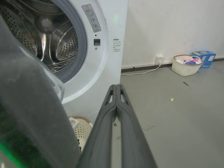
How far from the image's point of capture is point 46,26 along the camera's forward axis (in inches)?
24.69

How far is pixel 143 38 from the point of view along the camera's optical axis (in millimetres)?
1001

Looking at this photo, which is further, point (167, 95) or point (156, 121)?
point (167, 95)

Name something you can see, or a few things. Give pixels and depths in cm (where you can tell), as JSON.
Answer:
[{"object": "door", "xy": [18, 98]}, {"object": "blue box", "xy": [204, 57], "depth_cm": 122.5}]

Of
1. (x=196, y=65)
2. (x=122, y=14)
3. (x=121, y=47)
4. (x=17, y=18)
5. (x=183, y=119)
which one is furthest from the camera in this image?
(x=196, y=65)

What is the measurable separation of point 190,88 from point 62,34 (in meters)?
1.112

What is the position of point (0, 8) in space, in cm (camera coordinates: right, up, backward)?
(-52.7, 36.0, -52.1)

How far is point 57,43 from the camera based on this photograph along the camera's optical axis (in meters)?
0.693

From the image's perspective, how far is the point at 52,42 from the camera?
68.1 cm

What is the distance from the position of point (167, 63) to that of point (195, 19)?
0.510 m

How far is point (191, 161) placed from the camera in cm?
51.6

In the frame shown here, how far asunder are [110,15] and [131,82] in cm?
74.4

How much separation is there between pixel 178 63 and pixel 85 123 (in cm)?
108.6

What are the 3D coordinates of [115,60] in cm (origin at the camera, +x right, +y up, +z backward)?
(1.2, 8.9, -43.0)

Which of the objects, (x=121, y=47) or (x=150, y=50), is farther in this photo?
(x=150, y=50)

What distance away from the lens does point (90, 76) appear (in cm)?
45.8

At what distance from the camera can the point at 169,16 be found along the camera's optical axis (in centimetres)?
94.8

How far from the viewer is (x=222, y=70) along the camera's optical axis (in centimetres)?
126.0
